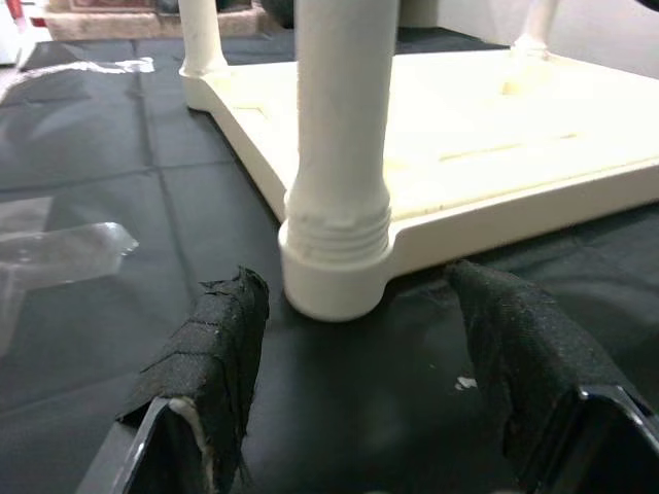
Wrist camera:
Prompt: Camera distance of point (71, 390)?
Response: 0.171 m.

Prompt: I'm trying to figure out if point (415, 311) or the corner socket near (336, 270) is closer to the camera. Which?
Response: The corner socket near (336, 270).

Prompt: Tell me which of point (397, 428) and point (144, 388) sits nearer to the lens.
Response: Point (144, 388).

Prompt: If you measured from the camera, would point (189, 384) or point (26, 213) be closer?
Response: Point (189, 384).

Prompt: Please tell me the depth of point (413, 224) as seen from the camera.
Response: 0.209 m.

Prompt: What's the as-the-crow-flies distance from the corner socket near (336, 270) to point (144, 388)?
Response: 0.123 m.

